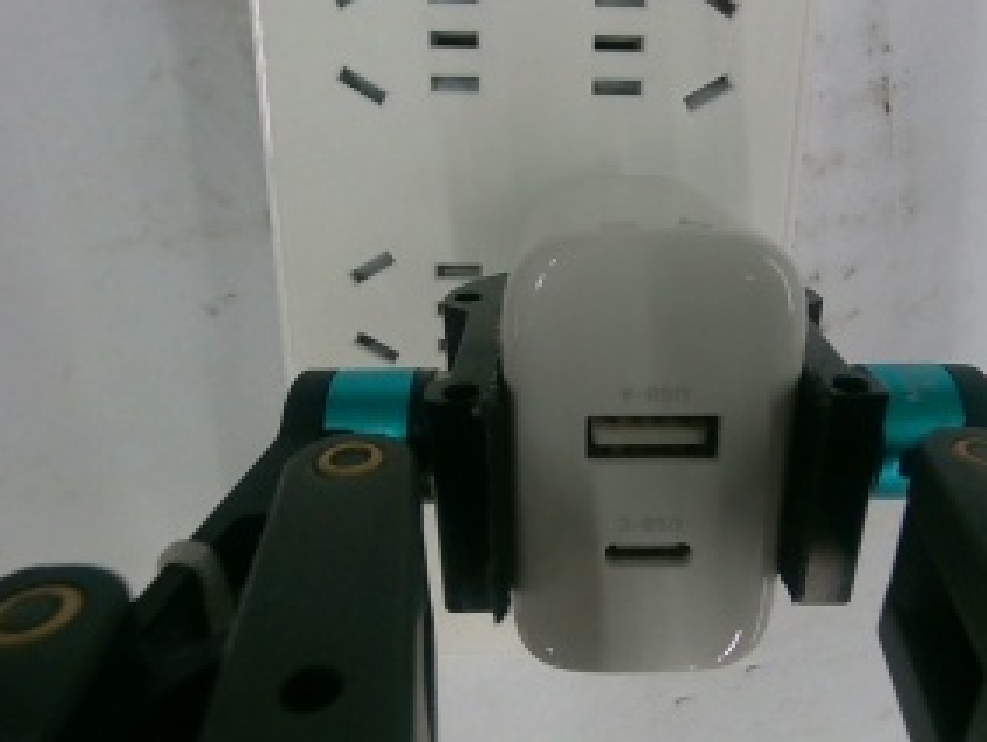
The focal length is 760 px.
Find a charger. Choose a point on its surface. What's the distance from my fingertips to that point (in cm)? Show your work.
Where the fingertips would meet: pixel (622, 425), depth ≈ 11.2 cm
Charger: pixel (652, 306), depth ≈ 6.8 cm
Forward = object depth − fingertip depth = 6.8 − 11.2 = -4.4 cm
Right of the fingertips ≈ -0.1 cm
Down from the fingertips ≈ -1.3 cm
Straight-line distance = √(forward² + right² + down²) = √((-4.4)² + (-0.1)² + (-1.3)²) = 4.6 cm
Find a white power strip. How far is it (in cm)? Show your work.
Position in the image: (474, 82)
Edge pixels: (271, 166), (792, 166)
Apparent size = 792 − 271 = 521 px
True size ≈ 8.4 cm
Distance = focal length × true size ÷ apparent size = 760 × 8.4 ÷ 521 = 12.3 cm
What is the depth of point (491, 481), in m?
0.070
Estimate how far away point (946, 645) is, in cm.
6.2
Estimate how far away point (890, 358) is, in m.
0.165
